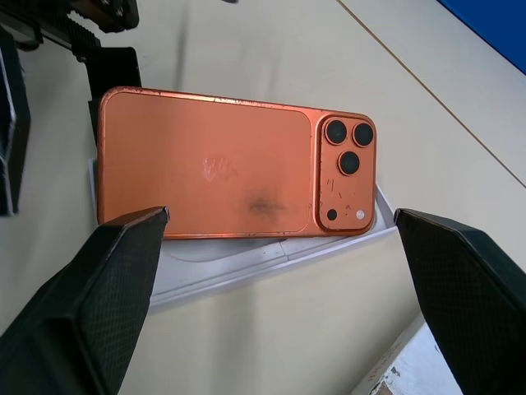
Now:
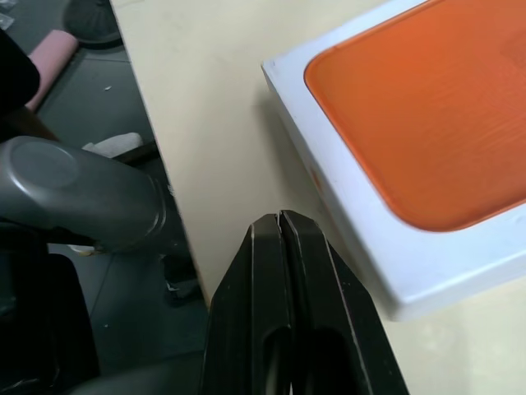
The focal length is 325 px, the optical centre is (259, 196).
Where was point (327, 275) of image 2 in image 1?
on the gripper
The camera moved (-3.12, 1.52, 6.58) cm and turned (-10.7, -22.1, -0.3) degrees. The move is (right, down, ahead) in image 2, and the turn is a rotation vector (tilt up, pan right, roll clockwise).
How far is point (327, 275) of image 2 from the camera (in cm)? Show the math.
Match in image 1: it moves with the camera, so can't triangulate
Depth ≈ 6.5 cm
